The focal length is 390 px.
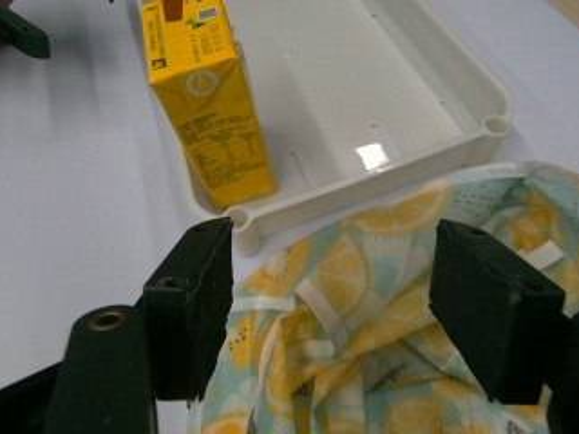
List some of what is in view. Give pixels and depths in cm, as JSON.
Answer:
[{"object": "carton", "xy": [207, 109], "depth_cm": 19.2}, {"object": "bag", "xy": [364, 272], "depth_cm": 16.3}]

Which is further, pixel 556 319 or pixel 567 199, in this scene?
pixel 567 199

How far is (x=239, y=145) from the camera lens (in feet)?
0.71

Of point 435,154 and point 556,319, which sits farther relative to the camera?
point 435,154

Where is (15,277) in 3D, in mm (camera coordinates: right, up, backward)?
(-177, -39, -254)

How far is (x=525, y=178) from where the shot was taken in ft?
0.56

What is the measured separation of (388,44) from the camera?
1.060 feet

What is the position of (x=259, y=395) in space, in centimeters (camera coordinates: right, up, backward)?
(-1.3, -7.8, -17.2)

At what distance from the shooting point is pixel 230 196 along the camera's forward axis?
248 millimetres

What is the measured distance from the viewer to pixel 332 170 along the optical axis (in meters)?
0.27

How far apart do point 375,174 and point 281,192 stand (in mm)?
67

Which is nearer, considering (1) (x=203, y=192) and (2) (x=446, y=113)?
(1) (x=203, y=192)

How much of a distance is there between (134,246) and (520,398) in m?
0.23

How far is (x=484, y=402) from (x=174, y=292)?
0.19 metres

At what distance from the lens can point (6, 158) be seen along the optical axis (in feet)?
1.01

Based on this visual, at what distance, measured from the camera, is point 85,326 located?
65 millimetres

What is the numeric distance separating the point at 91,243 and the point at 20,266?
0.05 metres

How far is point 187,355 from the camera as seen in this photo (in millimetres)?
70
